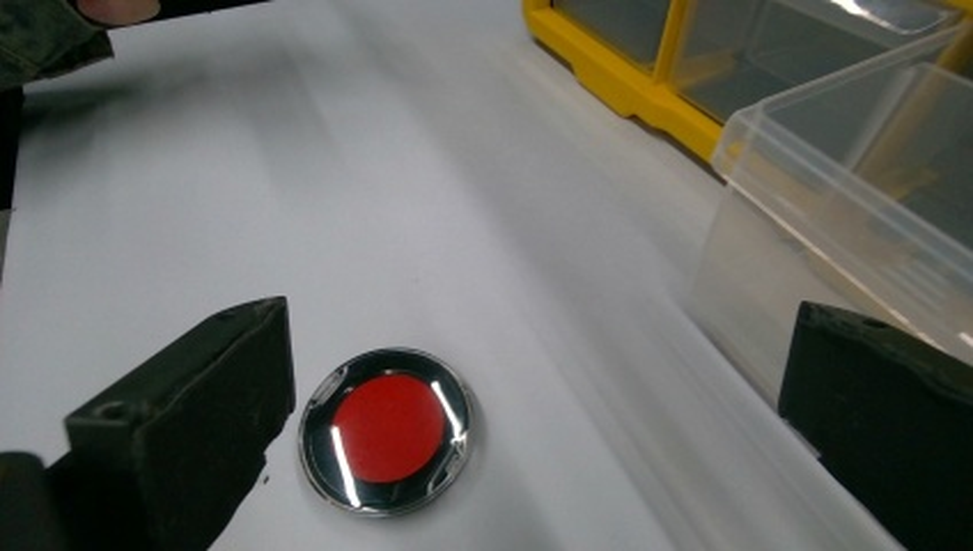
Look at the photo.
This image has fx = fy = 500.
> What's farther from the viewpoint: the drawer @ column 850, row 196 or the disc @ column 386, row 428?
The disc.
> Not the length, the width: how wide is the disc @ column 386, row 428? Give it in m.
About 0.059 m.
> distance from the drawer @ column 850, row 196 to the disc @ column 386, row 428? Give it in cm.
About 15.5 cm.
